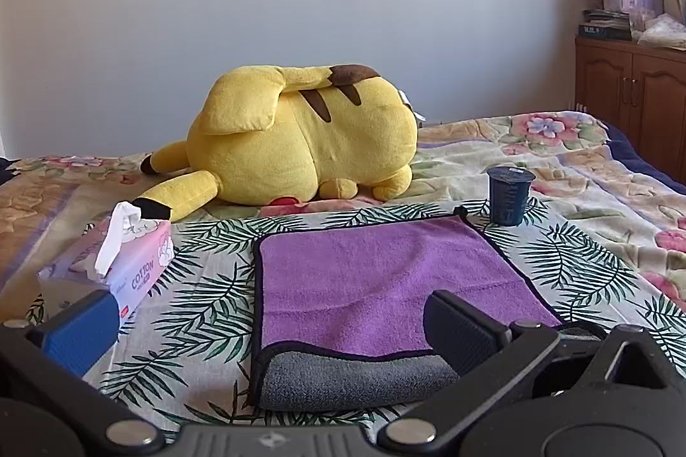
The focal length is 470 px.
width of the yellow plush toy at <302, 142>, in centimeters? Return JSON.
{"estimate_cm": 20.8}
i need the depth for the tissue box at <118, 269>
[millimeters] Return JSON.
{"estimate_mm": 406}
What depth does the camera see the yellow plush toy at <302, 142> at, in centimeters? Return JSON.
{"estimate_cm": 71.0}
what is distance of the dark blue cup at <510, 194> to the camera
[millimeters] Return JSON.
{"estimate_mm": 536}
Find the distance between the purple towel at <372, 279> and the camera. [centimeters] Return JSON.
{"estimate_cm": 45.5}
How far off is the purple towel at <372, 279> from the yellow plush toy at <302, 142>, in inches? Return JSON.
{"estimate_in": 12.0}
